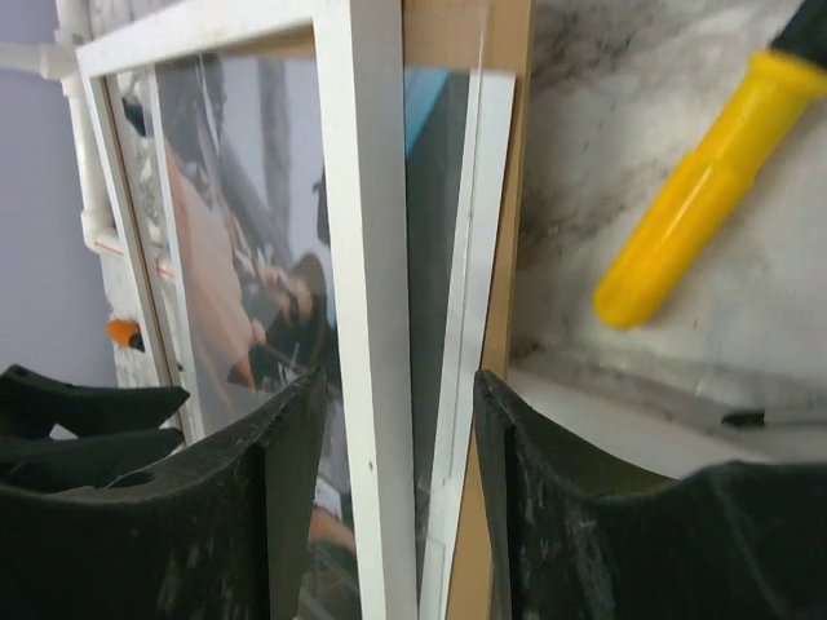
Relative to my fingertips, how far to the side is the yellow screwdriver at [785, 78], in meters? That's 0.090 m right.
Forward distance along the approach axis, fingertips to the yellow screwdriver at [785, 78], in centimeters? Roughly 3.3 cm ahead of the tips.
